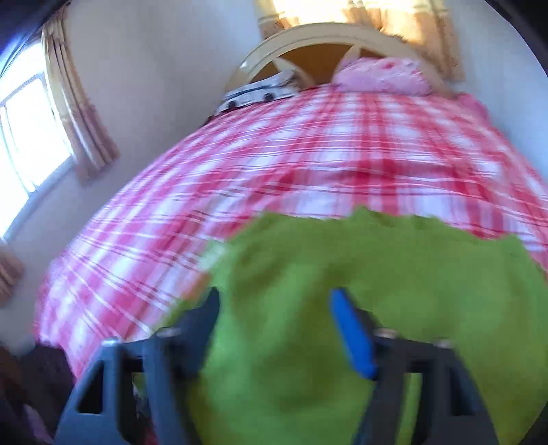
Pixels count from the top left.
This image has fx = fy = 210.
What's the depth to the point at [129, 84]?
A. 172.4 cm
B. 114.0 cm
B
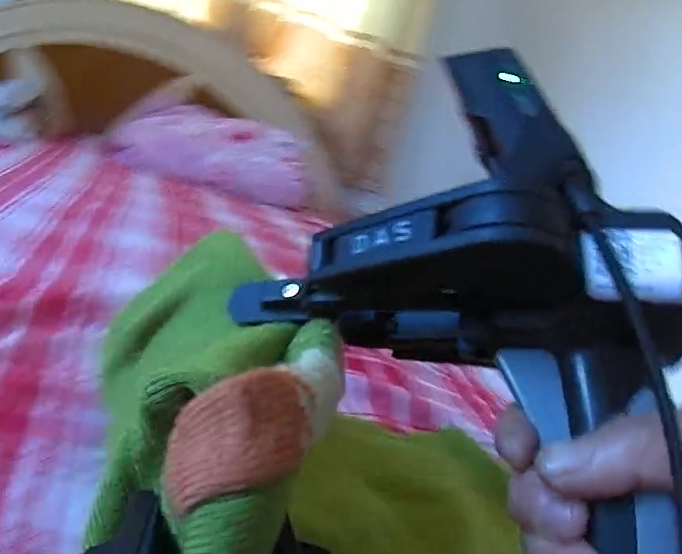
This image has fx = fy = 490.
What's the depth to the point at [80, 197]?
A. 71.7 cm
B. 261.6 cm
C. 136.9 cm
A
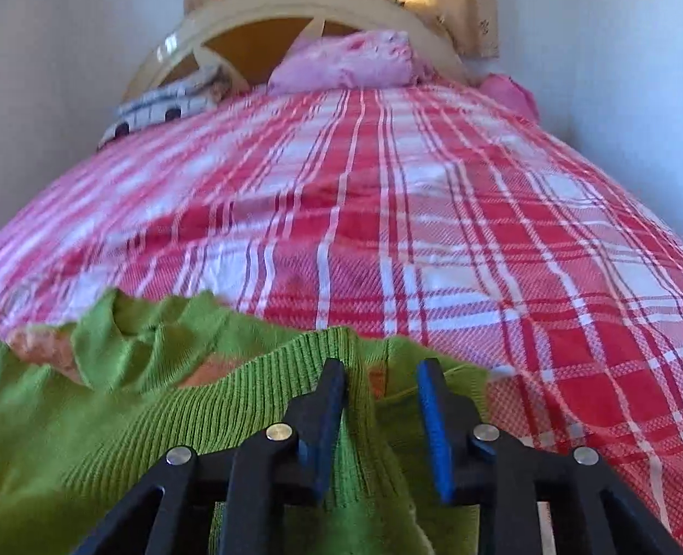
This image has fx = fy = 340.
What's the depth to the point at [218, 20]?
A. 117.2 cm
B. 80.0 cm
A
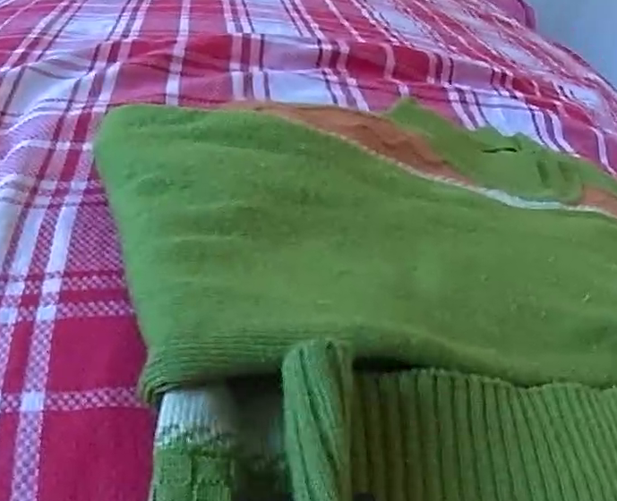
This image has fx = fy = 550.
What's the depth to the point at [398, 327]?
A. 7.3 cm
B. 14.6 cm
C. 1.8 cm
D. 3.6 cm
B
